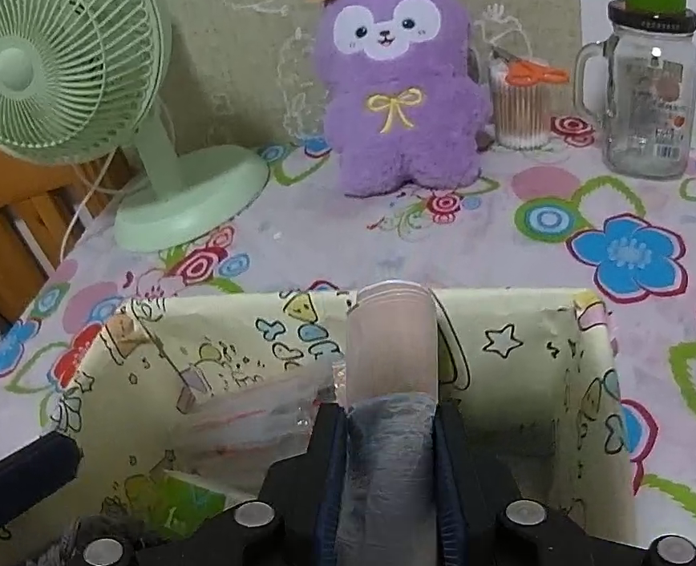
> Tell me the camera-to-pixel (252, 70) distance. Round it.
Around 50 cm
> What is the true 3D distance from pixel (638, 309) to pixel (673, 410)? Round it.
Around 7 cm
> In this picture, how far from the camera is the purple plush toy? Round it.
Around 36 cm
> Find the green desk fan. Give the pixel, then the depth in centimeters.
(57, 42), 27 cm
